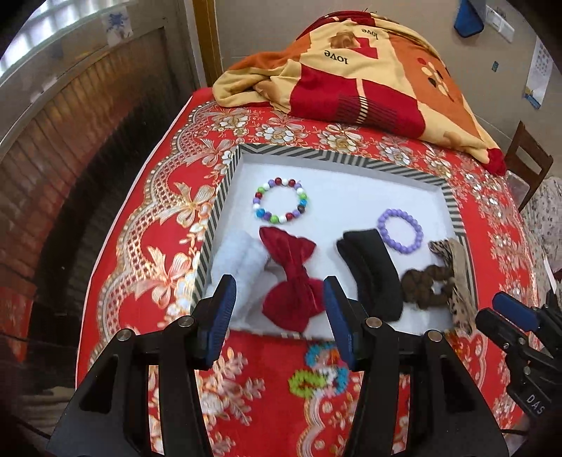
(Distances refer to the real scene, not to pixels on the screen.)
**Estimate the distance that separates the spot at (361, 209) and the spot at (275, 403).**
0.253 meters

**Determine the distance from the spot at (257, 416) to the spot at (214, 370).**
0.067 meters

**is the spot at (361, 209) behind the spot at (214, 370) depth-wise
Return a boolean.**
true

